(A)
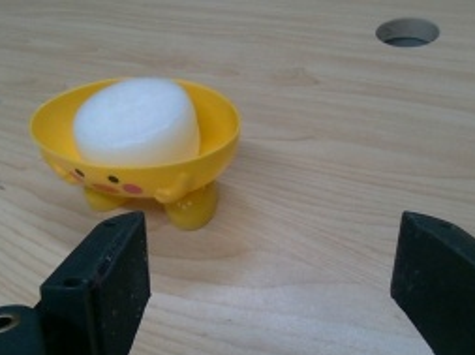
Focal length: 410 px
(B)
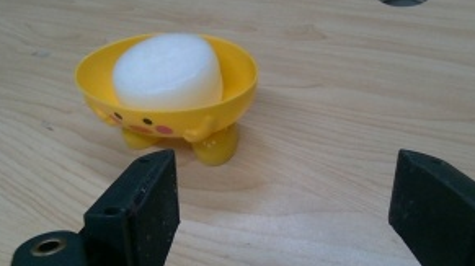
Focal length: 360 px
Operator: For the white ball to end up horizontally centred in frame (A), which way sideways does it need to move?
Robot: right
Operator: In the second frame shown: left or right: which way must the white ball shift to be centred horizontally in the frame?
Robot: right
